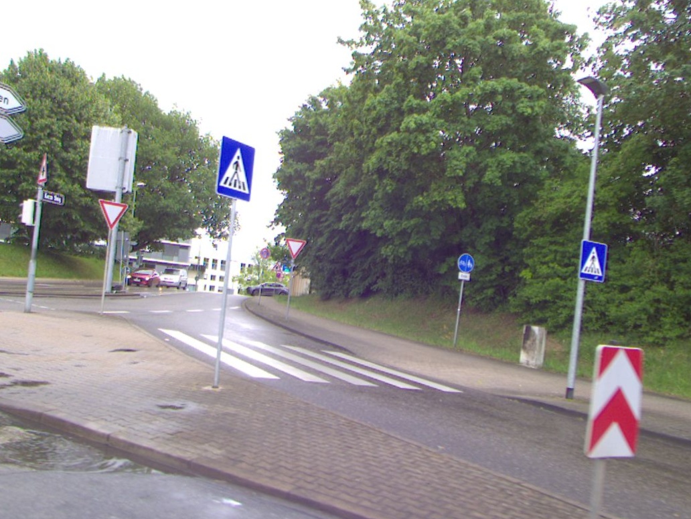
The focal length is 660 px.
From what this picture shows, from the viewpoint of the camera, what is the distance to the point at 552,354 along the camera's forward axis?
21152 millimetres

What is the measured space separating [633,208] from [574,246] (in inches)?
101

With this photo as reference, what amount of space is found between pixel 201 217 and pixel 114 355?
57466 millimetres

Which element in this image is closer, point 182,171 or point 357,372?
point 357,372

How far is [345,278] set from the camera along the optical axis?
38430 millimetres

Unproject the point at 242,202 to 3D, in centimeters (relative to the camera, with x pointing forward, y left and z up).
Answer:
(902, 141, 75)

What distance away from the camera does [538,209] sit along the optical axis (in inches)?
914

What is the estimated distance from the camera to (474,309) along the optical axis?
2689 cm

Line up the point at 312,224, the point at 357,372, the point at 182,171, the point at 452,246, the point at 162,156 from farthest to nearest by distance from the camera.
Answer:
1. the point at 182,171
2. the point at 162,156
3. the point at 312,224
4. the point at 452,246
5. the point at 357,372

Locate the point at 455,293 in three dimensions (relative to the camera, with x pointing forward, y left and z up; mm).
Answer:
(27905, -4612, -1392)

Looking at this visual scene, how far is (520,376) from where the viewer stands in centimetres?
1650

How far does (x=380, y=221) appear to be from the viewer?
2664cm

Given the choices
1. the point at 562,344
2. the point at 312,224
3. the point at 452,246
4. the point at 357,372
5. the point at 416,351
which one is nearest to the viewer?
the point at 357,372

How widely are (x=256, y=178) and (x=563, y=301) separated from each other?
14024 millimetres

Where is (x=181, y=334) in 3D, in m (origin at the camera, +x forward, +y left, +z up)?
(16.53, 4.14, -1.84)

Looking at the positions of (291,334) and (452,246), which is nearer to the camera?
(291,334)

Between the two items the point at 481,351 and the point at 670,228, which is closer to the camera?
the point at 481,351

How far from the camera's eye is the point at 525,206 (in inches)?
939

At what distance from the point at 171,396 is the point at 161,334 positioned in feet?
26.6

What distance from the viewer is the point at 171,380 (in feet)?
30.9

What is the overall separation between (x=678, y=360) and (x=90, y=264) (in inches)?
1872

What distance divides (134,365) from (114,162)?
79.8 feet

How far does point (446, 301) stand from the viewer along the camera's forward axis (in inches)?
1147
